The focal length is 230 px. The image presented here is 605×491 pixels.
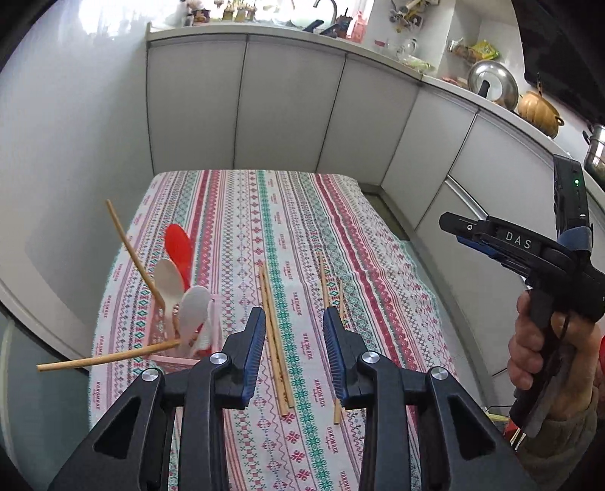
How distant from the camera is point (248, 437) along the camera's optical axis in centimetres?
21.7

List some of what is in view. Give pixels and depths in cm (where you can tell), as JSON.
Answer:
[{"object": "red spoon", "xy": [178, 247], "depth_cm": 18.8}, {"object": "pot lid", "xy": [494, 83]}, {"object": "striped tablecloth", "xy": [264, 211], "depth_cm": 51.1}, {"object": "pinkish holder", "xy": [207, 335], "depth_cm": 20.2}, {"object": "pumpkin-shaped pot", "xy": [536, 113]}]

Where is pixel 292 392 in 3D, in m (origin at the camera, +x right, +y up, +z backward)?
(-0.005, -0.181, -0.267)

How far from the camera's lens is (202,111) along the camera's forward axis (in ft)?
2.543

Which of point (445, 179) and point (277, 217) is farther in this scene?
point (445, 179)

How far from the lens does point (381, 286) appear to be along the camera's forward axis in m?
0.417

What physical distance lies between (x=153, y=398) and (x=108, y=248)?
29.56 inches

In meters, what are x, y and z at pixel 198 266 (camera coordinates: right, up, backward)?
(-0.168, -0.020, -0.378)

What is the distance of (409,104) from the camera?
34.26 inches

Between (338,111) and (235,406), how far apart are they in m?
1.097

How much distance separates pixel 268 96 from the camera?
2.584ft

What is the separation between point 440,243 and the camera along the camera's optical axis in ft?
2.789

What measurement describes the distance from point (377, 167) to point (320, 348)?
1.112 meters

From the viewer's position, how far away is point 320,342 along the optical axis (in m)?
0.327

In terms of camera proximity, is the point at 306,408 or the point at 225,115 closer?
the point at 306,408

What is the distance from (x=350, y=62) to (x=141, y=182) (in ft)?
3.359

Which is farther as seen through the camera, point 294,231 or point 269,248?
point 294,231

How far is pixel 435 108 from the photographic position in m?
0.741
